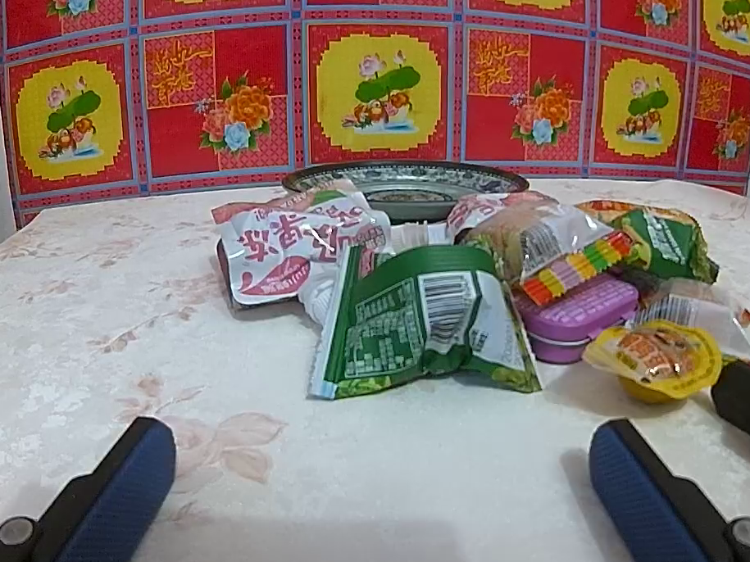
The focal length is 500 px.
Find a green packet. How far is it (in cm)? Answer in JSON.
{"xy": [425, 310], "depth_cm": 13.9}
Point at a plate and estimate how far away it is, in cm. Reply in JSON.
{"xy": [425, 178], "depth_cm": 42.3}
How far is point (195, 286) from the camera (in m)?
0.221
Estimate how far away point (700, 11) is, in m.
0.440
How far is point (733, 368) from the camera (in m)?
0.120
